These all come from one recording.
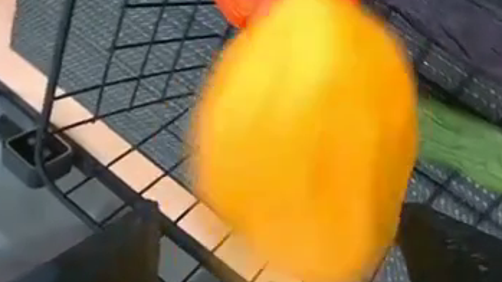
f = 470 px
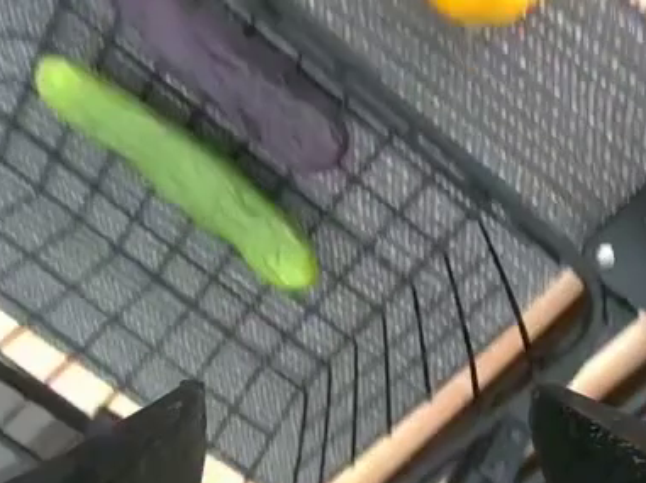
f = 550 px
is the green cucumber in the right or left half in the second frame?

left

